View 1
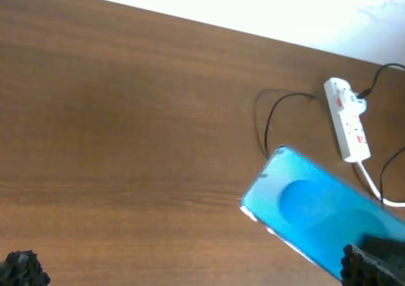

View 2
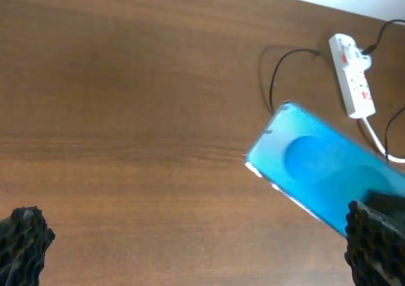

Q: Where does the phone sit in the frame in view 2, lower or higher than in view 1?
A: higher
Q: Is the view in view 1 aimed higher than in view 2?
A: yes
